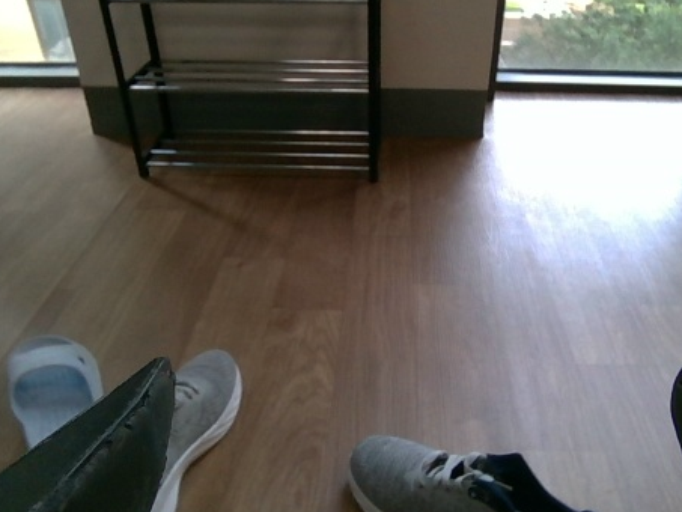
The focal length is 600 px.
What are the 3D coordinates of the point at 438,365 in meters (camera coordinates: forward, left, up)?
(0.778, -0.128, -0.142)

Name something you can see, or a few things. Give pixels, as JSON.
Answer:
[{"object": "slide", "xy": [51, 384]}, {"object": "shoe rack", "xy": [247, 27]}]

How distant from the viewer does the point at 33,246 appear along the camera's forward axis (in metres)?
1.027

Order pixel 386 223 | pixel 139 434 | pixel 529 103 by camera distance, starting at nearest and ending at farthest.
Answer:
pixel 139 434 → pixel 386 223 → pixel 529 103

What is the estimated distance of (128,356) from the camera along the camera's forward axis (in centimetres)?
80.6

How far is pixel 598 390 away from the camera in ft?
2.404

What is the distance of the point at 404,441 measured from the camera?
0.595 metres

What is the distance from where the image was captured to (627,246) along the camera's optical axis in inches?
39.47

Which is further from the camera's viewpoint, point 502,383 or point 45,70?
point 45,70

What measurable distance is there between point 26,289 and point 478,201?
0.784 metres

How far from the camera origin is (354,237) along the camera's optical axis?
40.67 inches

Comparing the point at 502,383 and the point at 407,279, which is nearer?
the point at 502,383

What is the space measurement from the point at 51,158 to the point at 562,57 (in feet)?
4.211

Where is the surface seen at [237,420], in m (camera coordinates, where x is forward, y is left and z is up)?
(0.713, 0.121, -0.193)

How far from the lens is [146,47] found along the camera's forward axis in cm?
121.3

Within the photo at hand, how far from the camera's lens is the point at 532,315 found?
2.810 feet

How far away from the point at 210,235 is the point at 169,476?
20.36 inches

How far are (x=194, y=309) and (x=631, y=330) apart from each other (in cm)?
62.4
